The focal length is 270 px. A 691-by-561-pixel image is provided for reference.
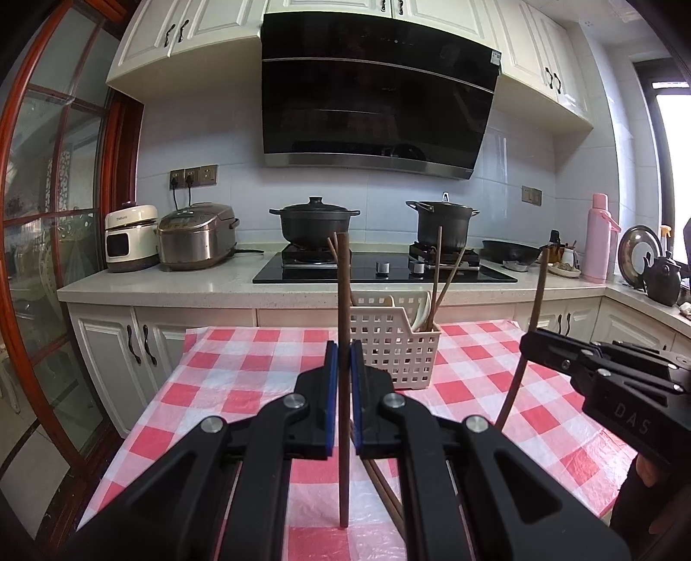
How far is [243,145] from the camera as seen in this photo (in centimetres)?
101.3

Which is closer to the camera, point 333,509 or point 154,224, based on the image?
point 333,509

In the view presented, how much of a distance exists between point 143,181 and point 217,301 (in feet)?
3.249

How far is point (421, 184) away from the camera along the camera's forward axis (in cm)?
114.5

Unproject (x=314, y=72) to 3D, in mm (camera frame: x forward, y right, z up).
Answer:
(715, -106, 744)

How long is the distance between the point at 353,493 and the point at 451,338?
0.446m

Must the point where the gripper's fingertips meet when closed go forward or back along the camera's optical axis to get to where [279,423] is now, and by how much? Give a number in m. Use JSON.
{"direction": "back", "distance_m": 0.061}

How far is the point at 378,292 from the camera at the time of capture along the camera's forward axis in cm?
43.8

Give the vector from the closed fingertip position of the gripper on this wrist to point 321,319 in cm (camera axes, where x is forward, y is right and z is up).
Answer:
(49.8, -5.3, -4.8)

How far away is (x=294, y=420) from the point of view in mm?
74

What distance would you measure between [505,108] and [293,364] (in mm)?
1586

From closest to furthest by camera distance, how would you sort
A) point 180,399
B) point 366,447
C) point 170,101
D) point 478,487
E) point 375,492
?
point 478,487
point 366,447
point 375,492
point 180,399
point 170,101

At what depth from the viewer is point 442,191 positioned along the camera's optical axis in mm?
1162

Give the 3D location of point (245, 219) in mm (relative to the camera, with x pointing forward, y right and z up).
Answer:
(1109, -441, 286)

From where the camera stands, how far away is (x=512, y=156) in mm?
1132

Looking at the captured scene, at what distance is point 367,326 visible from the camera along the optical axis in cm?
36.7

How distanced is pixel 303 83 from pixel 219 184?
0.579 m

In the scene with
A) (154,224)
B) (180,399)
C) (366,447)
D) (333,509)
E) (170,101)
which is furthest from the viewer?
(170,101)

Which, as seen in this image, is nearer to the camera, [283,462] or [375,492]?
[283,462]

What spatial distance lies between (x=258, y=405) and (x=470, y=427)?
365 mm

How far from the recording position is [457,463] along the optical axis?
6.1 centimetres

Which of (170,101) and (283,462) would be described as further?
(170,101)

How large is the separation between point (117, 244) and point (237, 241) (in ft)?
1.802

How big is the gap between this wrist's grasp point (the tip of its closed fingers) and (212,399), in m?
0.339

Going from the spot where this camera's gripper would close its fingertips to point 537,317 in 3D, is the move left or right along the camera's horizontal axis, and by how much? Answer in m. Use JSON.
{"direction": "right", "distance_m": 0.126}

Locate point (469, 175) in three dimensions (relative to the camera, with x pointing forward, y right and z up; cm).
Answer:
(105.2, 57.1, 49.4)

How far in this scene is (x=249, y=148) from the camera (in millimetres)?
1021
